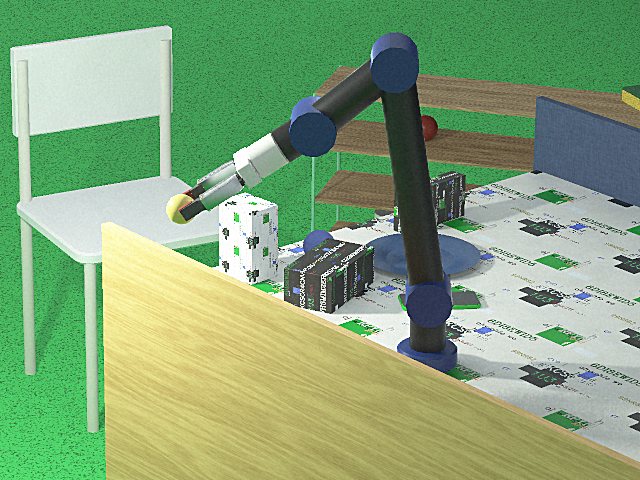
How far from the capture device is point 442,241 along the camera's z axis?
5.568 meters

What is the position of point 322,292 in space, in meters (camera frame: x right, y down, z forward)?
(0.005, 0.102, 5.217)

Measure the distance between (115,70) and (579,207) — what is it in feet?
4.472

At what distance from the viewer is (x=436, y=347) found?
496.6cm

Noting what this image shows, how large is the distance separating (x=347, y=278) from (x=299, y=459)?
0.482 m

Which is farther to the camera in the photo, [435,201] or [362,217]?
[362,217]

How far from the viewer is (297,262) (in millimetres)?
5269

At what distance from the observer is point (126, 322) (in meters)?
5.244

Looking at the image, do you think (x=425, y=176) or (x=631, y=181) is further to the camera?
(x=631, y=181)

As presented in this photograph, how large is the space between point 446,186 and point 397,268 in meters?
0.320

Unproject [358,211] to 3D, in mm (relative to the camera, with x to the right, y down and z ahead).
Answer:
(112, -83, 7855)

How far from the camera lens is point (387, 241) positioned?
556.2 cm

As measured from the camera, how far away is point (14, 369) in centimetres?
676.5

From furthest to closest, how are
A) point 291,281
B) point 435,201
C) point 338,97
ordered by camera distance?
point 435,201
point 291,281
point 338,97

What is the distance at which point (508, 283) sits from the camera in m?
5.385

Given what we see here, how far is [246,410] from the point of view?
500.9 centimetres

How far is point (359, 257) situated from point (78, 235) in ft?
4.100

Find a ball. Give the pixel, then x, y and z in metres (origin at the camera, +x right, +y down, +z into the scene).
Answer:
(175, 207), at (-0.262, -0.059, 4.885)
